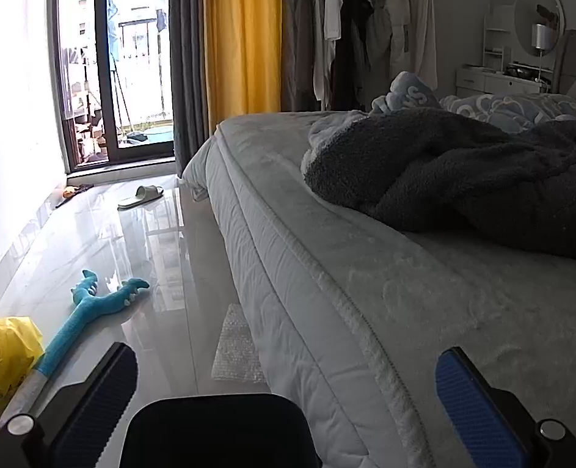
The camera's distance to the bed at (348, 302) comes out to 14.3 inches.
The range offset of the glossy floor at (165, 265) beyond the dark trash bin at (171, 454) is 32.2 inches.
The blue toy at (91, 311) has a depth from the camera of 38.0 inches.
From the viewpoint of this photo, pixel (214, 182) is 44.1 inches away.
